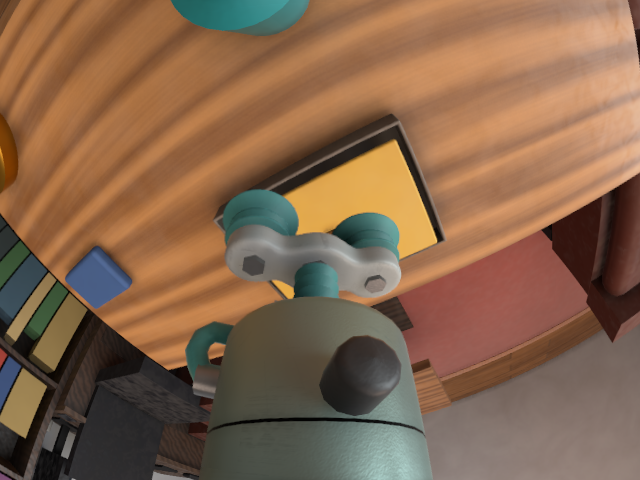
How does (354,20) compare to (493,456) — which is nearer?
(354,20)

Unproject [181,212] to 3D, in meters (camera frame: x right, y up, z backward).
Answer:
(-0.140, 0.028, -0.284)

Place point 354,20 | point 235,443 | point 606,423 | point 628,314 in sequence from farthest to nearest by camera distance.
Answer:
point 606,423 → point 628,314 → point 354,20 → point 235,443

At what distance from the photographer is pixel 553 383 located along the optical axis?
194.7cm

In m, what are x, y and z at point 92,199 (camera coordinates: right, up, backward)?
(-0.254, 0.045, -0.270)

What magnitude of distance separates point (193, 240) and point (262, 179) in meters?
0.107

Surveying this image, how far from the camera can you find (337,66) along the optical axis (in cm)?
20.8

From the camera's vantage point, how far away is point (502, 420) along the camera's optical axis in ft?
6.589

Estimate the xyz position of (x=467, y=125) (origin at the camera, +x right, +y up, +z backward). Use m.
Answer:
(0.131, 0.101, -0.233)

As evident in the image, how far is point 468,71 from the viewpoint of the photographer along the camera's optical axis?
0.204m

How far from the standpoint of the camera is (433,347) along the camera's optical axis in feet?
5.745

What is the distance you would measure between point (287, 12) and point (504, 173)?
246 mm

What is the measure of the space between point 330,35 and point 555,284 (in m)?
1.972

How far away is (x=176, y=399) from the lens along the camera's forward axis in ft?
3.842

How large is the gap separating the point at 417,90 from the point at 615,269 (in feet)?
3.316

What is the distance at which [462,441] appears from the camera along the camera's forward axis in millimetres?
2074

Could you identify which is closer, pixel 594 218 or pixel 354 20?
pixel 354 20

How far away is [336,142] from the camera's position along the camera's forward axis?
0.783 ft

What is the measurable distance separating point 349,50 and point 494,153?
0.537ft

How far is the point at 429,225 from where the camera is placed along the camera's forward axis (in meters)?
0.255

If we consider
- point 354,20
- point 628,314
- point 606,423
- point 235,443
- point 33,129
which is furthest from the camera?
point 606,423

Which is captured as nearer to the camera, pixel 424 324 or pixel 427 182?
pixel 427 182

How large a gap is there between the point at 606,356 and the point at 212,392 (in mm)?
3325
